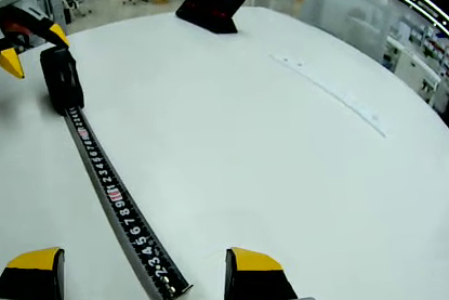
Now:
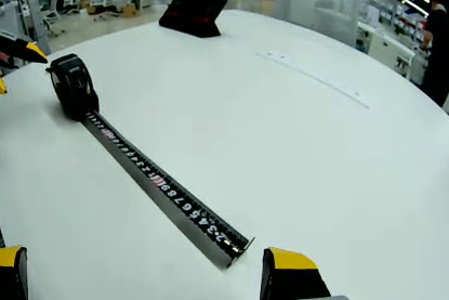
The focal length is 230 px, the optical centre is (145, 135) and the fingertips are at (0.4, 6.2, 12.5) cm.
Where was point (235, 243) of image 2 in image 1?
[174, 283]
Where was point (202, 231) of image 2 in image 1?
[142, 261]
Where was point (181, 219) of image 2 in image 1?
[125, 243]
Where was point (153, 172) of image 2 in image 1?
[113, 184]
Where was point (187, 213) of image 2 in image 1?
[133, 238]
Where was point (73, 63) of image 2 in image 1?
[61, 54]
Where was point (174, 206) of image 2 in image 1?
[121, 227]
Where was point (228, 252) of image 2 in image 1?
[162, 292]
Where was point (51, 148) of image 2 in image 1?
[30, 142]
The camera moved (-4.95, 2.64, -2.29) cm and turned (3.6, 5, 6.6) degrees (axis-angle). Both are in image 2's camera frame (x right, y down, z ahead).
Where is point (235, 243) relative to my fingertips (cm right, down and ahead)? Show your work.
In image 1: (174, 283)
Lens distortion: too large to triangulate
Estimated depth ≈ 15.3 cm
Right of the camera ≈ 7.0 cm
Down from the camera ≈ 8.3 cm
Offset = (right, down, depth) − fingertips = (7.0, 8.3, 15.3) − (0.4, 6.2, 12.5) = (6.6, 2.1, 2.8) cm
If I closed now, would that point be between the fingertips? no
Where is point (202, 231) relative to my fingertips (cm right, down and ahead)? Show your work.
In image 1: (142, 261)
Lens distortion: large, but it mostly cancels out here
With the camera's turn undone = (142, 261) rotated by (-3.6, -5, -6.6) degrees = (137, 281)
Shift in x = 137 − 202 = -65 px
Pixels from centre = 137 − 145 = -8 px
Depth = (focal length × move right − pixels from centre × move ahead) ÷ shift = (230 × (-4.95) − (-8) × (-2.29)) ÷ (-65) = (-1138.5 − 18.32) ÷ (-65) = -1156.82 ÷ (-65) = 17.8 cm
Right of the camera ≈ 4.9 cm
Down from the camera ≈ 8.1 cm
Offset = (right, down, depth) − fingertips = (4.9, 8.1, 17.8) − (0.4, 6.2, 12.5) = (4.5, 1.9, 5.3) cm
If I closed now, would that point be between the fingertips? no
